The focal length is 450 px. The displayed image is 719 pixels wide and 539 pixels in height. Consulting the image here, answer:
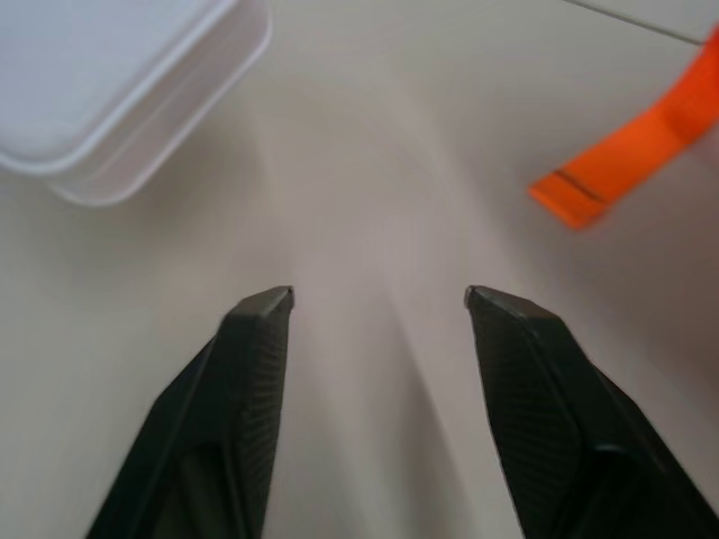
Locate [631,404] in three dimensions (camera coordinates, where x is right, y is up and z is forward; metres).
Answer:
(0.039, -0.019, 0.061)

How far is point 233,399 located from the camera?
61 millimetres

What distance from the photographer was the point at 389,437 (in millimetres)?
127

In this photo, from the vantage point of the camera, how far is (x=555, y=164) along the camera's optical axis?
18.4cm

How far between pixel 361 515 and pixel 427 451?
0.081 ft

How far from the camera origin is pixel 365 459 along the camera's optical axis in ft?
0.409

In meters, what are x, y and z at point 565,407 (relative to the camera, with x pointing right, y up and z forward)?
(0.028, -0.018, 0.059)

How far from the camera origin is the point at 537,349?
0.067 metres

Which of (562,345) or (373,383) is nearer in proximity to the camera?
(562,345)

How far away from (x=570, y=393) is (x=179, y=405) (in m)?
0.054

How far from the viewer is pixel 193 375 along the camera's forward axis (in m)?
0.065

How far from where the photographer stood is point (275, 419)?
0.258 ft

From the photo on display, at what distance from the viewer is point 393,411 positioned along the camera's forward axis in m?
0.131

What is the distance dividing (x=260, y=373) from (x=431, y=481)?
75mm

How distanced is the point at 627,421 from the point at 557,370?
0.010 meters

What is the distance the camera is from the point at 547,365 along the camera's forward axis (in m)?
0.064

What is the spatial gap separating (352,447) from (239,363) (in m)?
0.074

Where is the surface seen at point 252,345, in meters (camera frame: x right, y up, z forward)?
(-0.016, -0.012, 0.069)
